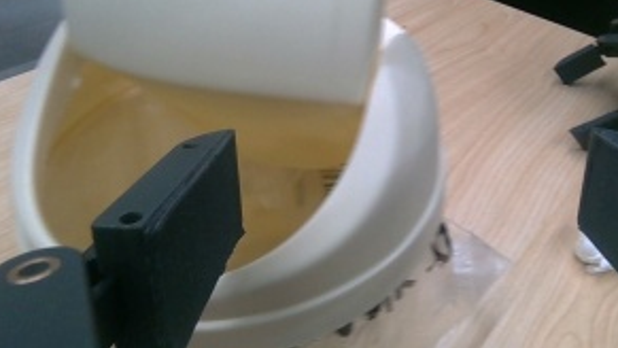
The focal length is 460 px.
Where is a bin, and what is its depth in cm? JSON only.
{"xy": [336, 223], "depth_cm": 10.8}
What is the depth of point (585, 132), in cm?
35.0
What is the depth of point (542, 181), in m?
0.34
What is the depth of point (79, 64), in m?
0.14
